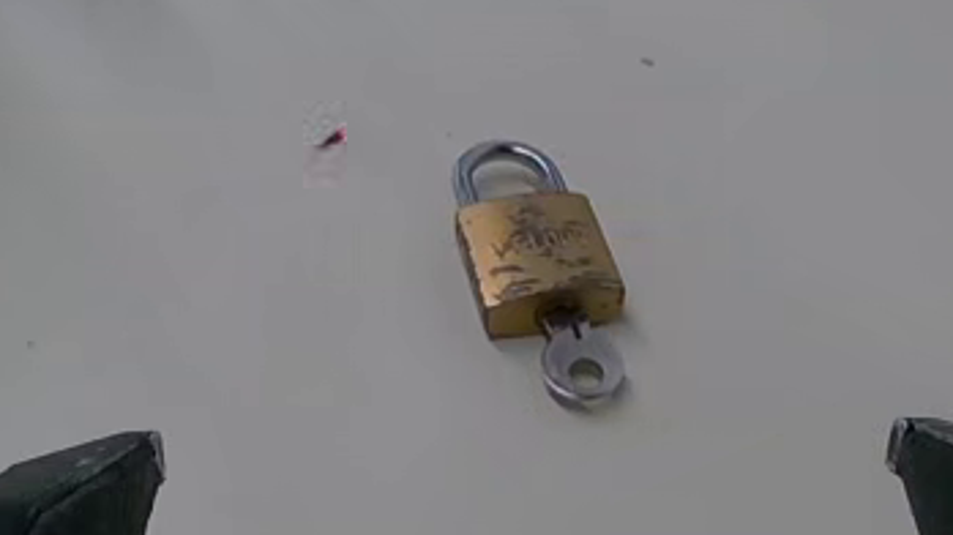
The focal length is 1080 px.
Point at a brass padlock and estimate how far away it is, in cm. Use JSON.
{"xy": [539, 266], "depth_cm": 17.9}
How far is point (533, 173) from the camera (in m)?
0.21
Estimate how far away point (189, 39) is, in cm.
22.8
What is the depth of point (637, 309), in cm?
18.7
